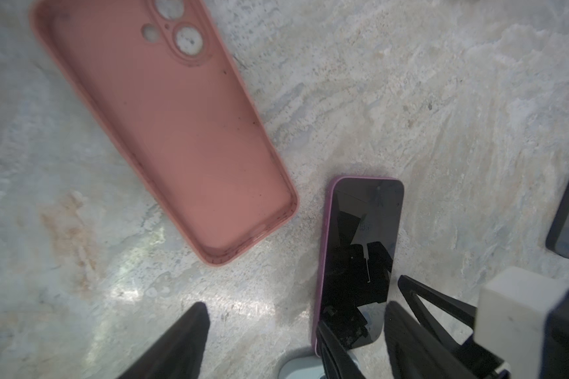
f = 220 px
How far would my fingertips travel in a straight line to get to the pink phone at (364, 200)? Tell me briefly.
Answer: 4.2 inches.
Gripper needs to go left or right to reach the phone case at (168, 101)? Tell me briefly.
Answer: left
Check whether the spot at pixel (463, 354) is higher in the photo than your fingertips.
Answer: No.
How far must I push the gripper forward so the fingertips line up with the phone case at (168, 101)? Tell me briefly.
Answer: Roughly 2.8 inches ahead of the tips.
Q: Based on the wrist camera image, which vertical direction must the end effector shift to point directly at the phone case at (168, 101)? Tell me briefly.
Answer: Needs to go up.
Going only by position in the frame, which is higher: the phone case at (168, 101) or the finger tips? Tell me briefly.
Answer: The phone case at (168, 101) is higher in the frame.
